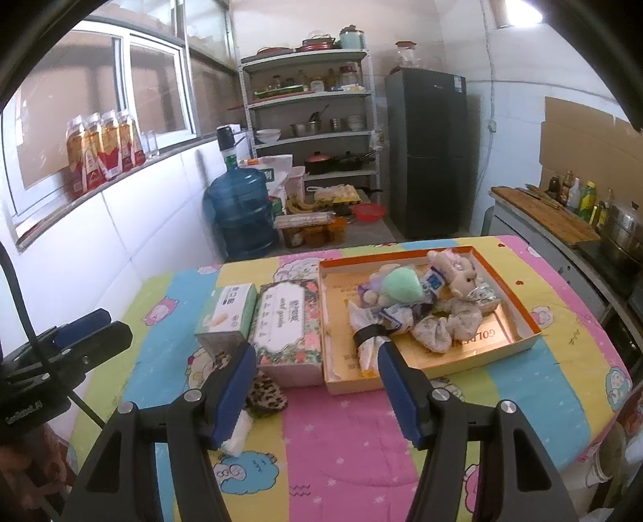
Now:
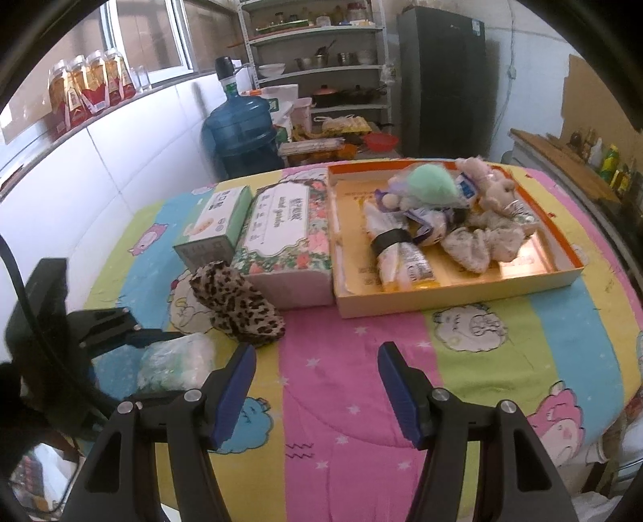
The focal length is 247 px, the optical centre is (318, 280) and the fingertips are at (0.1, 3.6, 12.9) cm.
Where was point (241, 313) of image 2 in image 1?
[255, 392]
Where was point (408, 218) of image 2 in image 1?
[381, 316]
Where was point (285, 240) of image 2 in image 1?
[287, 339]
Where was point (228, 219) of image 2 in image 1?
[240, 317]
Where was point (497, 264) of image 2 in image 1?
[460, 342]
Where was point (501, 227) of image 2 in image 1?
[463, 312]
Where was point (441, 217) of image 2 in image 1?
[409, 313]
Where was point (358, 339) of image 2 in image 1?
[342, 410]
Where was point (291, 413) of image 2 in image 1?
[293, 464]
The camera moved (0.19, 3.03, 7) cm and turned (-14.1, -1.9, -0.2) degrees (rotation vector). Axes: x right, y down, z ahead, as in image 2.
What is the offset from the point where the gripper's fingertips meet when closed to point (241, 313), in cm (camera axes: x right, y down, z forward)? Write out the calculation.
In image 1: (255, 392)
Lens distortion: too large to triangulate
Estimated depth ≈ 18.5 cm
Right of the camera ≈ -6.0 cm
Down from the camera ≈ 2.6 cm
From the fingertips = (right, down, depth) - fingertips = (-6.0, 2.6, 18.5) - (0.1, 3.6, 12.9) = (-6.1, -1.0, 5.6) cm
If I closed now, would that point be between the fingertips? no
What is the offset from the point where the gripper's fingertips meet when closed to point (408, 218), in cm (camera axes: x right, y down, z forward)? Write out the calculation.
In image 1: (381, 316)
Lens distortion: too large to triangulate
Estimated depth ≈ 24.5 cm
Right of the camera ≈ 9.5 cm
Down from the camera ≈ -6.6 cm
From the fingertips = (right, down, depth) - fingertips = (9.5, -6.6, 24.5) - (0.1, 3.6, 12.9) = (9.4, -10.2, 11.6) cm
If I closed now, would that point be between the fingertips? no
